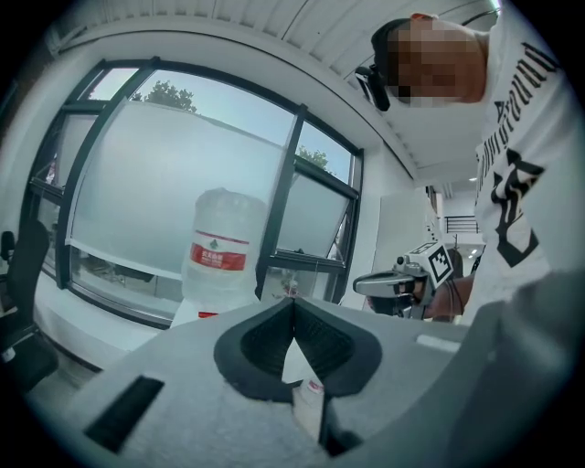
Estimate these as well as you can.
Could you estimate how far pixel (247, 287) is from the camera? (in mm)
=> Around 465 millimetres
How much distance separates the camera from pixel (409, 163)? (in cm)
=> Around 170.3 centimetres
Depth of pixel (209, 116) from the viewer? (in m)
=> Around 0.842 metres
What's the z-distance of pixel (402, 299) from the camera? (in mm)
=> Around 215 millimetres
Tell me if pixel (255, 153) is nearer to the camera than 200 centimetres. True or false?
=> True
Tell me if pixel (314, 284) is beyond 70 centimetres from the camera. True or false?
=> True
